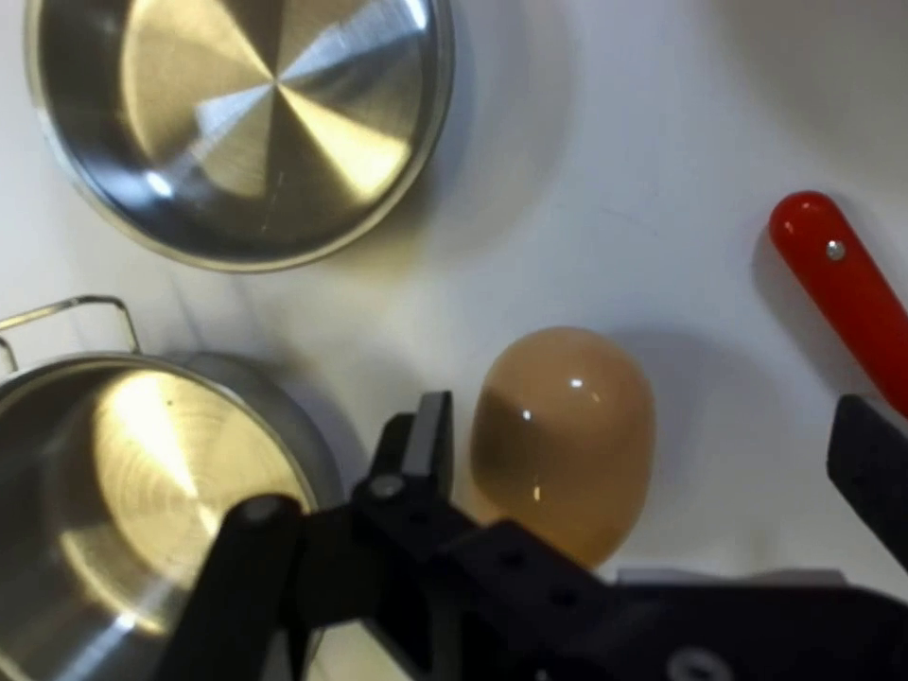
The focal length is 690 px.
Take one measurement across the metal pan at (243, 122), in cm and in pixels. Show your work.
True size ~ 9.6 cm
Edges: (46, 136), (439, 136)
Apparent size = 439 - 46 = 393 px
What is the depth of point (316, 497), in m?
0.178
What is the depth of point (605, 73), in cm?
18.4
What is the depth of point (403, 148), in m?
0.187
